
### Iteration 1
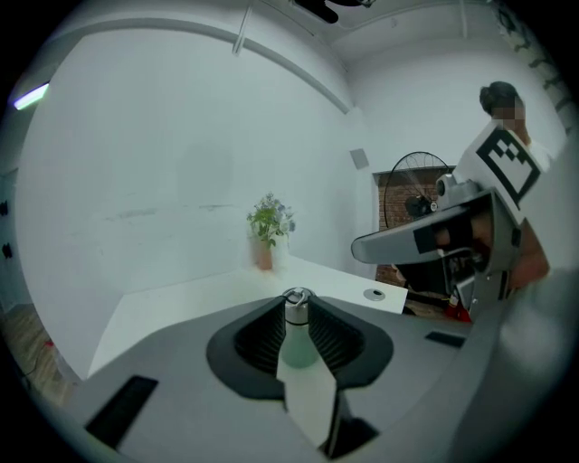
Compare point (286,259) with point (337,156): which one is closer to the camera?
Point (286,259)
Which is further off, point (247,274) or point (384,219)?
Point (384,219)

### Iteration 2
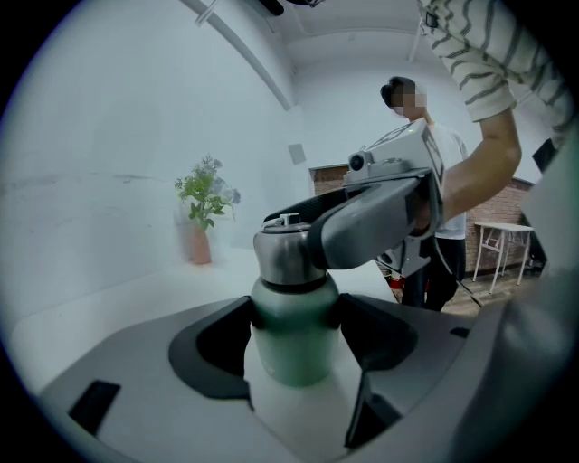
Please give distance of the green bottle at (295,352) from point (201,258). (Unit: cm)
42.4 centimeters

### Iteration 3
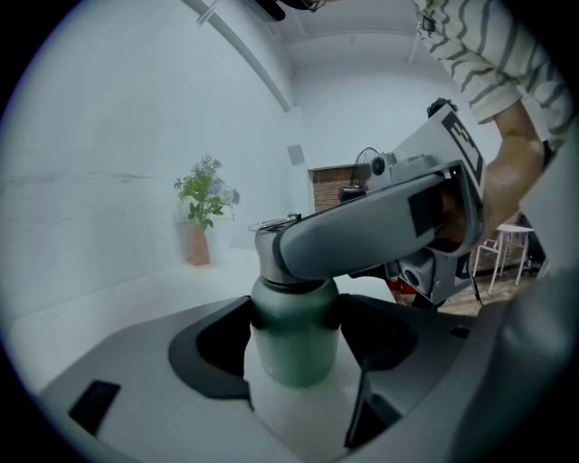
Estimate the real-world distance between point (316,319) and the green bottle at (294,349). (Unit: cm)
3.2 centimeters
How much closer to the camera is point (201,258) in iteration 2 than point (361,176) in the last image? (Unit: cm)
95.4 centimeters
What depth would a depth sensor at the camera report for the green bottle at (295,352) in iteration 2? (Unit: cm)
8.5 centimeters
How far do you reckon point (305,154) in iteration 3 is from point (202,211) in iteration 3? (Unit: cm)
143.9 centimeters
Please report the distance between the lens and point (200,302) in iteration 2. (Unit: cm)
20.4 centimeters
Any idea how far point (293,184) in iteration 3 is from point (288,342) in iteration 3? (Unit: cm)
154.0 centimeters
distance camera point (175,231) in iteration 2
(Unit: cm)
37.3 centimeters
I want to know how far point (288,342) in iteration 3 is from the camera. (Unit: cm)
8.5 centimeters
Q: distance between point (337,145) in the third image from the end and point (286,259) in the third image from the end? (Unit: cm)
108.9 centimeters
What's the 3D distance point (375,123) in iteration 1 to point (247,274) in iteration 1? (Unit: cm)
182.5 centimeters
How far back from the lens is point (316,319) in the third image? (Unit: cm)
8.5 centimeters
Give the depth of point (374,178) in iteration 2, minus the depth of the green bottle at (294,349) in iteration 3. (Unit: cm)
3.0 centimeters
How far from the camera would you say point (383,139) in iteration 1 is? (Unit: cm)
111.4 centimeters
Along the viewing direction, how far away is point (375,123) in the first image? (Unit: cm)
111.5 centimeters
